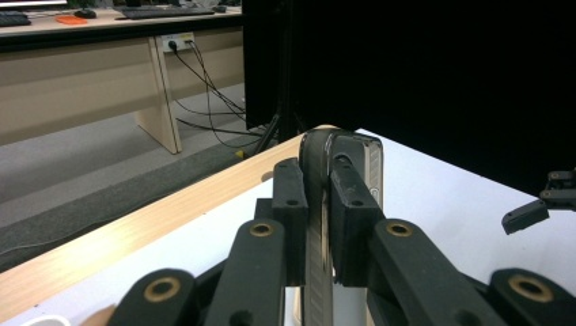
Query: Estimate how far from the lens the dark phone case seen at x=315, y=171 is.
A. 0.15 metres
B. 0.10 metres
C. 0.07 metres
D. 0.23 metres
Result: B
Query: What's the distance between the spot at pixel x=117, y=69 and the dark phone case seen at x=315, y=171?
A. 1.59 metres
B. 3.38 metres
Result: A
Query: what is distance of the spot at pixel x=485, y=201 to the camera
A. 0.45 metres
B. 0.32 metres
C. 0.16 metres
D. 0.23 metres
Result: A
